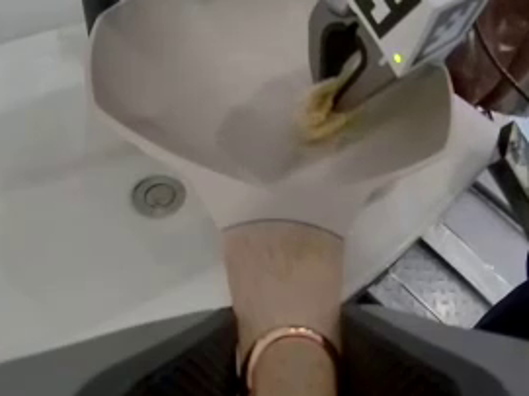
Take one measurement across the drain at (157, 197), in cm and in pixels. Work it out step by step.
True size: about 6.1 cm
Edge pixels: (131, 197), (184, 197)
Size in the image = 184 - 131 = 53 px
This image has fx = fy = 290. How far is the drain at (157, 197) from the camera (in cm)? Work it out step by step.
Distance from the camera = focal length * true size / size in the image = 290 * 6.1 / 53 = 33.4 cm
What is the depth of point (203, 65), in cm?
30.6
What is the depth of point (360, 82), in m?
0.248
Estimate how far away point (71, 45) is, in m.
0.288
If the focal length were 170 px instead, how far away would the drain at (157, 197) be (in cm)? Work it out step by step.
Distance from the camera = focal length * true size / size in the image = 170 * 6.1 / 53 = 19.6 cm
